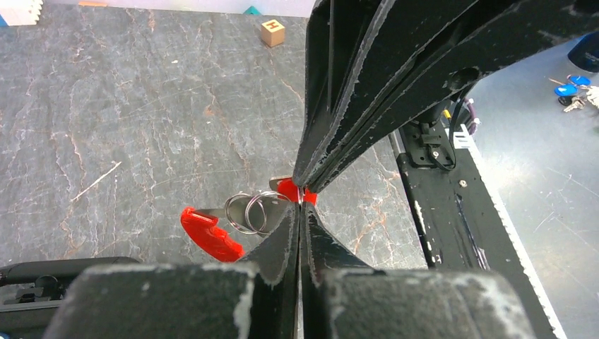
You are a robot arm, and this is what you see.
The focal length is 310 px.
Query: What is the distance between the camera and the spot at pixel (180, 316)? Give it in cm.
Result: Roughly 3.1 cm
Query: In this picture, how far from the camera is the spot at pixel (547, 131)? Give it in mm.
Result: Roughly 506 mm
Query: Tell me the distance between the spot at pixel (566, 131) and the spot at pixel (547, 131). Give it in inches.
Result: Roughly 1.5 in
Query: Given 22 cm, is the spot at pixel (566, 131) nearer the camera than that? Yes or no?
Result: No
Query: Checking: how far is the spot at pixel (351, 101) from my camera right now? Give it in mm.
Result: Roughly 103 mm
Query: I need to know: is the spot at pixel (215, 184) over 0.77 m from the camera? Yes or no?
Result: No
